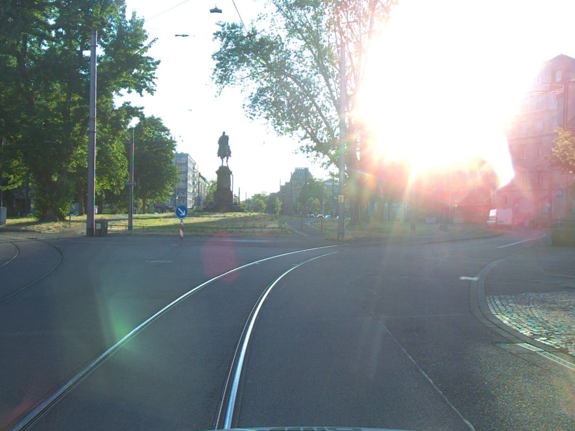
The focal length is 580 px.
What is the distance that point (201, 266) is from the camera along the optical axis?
651 inches

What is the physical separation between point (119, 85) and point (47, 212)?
439 inches

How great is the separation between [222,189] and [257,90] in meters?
37.3

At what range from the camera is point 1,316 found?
8.20 meters

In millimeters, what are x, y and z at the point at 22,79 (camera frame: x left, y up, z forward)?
(17493, 8558, 38234)

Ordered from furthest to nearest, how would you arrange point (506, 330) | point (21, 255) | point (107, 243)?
1. point (107, 243)
2. point (21, 255)
3. point (506, 330)

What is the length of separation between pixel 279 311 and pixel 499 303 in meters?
4.20

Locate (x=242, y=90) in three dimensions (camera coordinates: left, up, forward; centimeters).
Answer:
(333, 880, 4268)

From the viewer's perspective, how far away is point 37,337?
7.00 m

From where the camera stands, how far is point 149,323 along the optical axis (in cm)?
814

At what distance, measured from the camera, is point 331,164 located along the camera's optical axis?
188 feet

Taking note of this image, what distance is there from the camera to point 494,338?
767 centimetres

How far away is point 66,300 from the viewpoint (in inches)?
386

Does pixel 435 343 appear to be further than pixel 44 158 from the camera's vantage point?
No

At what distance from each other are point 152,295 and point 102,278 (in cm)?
282

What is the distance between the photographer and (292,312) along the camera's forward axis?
9.13 metres

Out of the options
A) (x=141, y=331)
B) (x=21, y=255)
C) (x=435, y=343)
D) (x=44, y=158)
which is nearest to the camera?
(x=435, y=343)

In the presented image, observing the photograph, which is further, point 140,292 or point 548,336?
point 140,292

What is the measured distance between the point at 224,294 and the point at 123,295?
185cm

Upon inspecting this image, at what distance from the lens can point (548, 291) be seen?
12204 mm

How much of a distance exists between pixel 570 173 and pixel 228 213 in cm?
4697

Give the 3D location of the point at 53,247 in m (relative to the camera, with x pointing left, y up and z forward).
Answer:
(9.77, -1.27, 24.19)

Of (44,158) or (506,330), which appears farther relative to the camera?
(44,158)
